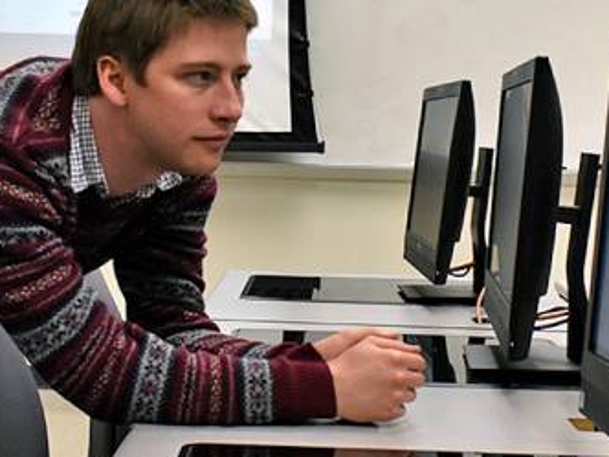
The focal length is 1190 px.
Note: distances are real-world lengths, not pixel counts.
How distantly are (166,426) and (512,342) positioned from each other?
461mm

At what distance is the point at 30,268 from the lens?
119 cm

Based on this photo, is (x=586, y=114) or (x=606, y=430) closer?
(x=606, y=430)

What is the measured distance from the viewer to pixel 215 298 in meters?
2.33

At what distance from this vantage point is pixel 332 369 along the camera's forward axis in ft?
4.18

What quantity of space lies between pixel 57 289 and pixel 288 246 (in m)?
2.30

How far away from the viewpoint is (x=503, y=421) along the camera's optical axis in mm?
1333

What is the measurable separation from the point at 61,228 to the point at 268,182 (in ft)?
7.30

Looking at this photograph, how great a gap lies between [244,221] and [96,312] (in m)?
2.27

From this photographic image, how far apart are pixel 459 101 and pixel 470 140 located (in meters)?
0.07

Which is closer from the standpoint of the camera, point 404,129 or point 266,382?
point 266,382

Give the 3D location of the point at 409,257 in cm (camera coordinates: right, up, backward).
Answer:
(22, -6, -256)

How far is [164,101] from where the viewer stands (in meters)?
1.34

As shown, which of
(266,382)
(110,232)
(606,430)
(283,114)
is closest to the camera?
(606,430)

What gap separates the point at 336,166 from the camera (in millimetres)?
3470

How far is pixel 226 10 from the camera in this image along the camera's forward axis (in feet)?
4.49

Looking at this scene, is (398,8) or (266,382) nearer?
(266,382)

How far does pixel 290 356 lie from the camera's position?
135cm

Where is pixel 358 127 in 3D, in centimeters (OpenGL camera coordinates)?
(15, 29, -347)

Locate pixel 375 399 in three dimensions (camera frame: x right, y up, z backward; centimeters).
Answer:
(7, -18, -126)

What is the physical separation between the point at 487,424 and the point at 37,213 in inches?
21.2

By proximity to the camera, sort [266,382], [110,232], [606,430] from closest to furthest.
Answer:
[606,430], [266,382], [110,232]

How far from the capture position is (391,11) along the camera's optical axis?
3445 mm
